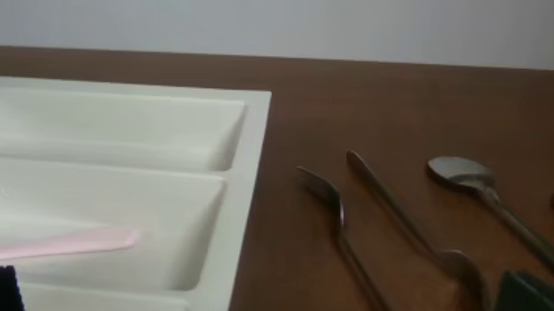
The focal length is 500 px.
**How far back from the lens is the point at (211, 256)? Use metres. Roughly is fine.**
0.27 metres

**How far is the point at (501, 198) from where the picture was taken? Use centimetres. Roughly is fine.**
40 centimetres

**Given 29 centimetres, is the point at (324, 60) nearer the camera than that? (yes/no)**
No

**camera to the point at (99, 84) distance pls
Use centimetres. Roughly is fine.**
43 centimetres

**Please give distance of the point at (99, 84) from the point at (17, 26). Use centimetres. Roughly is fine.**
27 centimetres

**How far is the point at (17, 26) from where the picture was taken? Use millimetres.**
612 millimetres

